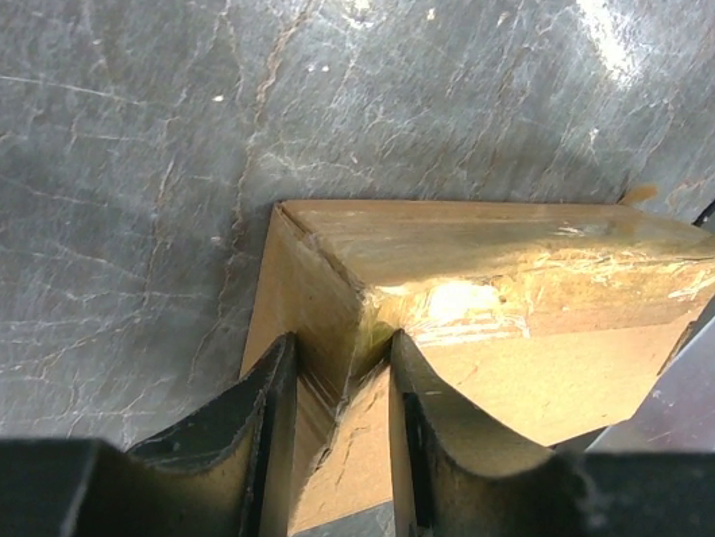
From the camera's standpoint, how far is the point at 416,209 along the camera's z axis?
0.170 meters

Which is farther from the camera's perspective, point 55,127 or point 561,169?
point 561,169

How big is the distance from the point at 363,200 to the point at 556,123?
0.082 metres

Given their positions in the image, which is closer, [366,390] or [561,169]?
[366,390]

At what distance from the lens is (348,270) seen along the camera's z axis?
12.3cm

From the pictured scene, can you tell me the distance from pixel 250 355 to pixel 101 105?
0.292 feet

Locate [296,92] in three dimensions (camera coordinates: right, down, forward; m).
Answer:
(-0.016, -0.046, 0.138)

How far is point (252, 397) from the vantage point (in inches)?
3.80

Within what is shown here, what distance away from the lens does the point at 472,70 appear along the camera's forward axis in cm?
16.3

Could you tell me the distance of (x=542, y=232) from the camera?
0.172 m

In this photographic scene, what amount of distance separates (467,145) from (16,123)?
12.9 cm

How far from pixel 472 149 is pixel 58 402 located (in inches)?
6.01

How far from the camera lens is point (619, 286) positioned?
0.176 m

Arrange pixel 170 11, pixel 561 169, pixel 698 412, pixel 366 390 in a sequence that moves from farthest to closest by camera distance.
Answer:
1. pixel 698 412
2. pixel 561 169
3. pixel 366 390
4. pixel 170 11

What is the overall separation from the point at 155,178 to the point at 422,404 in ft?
0.284

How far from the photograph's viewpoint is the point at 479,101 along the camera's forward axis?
0.560 ft

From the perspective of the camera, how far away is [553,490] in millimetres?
35

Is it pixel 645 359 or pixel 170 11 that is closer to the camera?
pixel 170 11

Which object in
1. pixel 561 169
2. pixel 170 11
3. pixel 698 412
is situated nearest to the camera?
pixel 170 11

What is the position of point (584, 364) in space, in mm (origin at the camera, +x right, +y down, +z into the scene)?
(85, 36, 198)

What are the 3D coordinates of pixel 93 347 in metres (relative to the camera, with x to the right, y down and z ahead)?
(-0.075, 0.022, 0.148)

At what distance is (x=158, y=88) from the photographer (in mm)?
121

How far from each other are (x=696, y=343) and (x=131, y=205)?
414 millimetres
